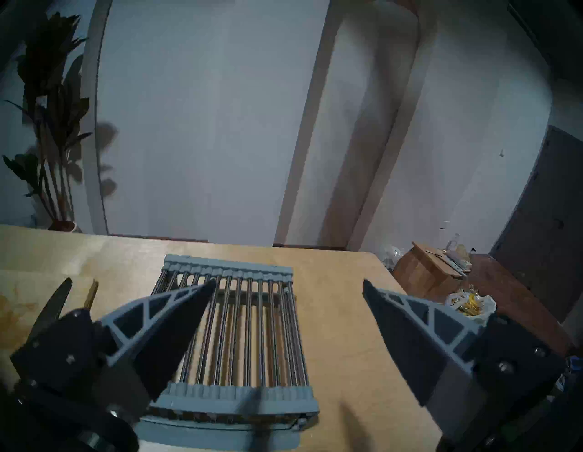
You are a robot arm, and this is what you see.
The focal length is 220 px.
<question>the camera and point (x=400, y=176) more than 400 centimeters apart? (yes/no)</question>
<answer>No.</answer>
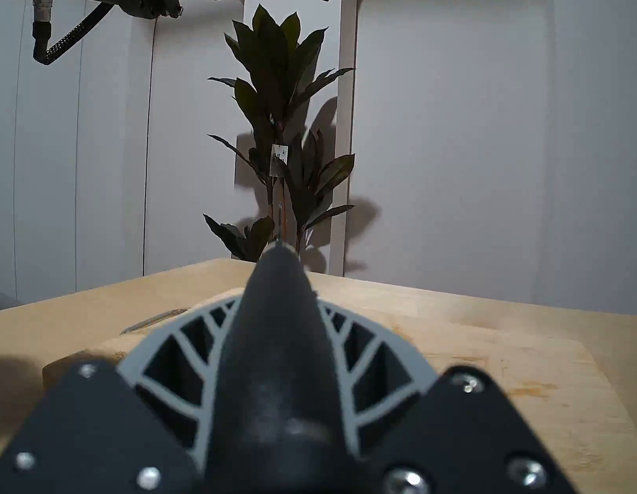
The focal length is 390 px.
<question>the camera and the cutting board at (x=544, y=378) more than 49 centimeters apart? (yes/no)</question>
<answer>No.</answer>
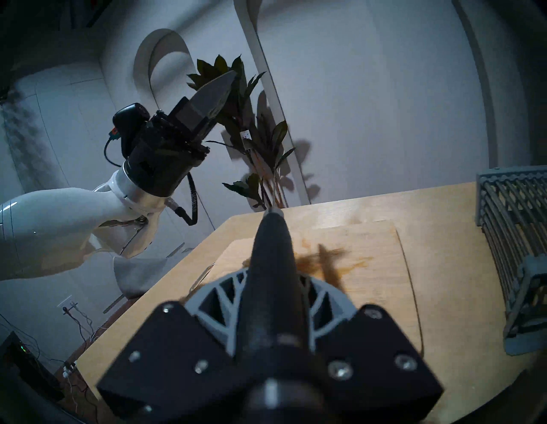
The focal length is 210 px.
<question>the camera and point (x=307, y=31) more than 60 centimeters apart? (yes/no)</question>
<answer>Yes.</answer>
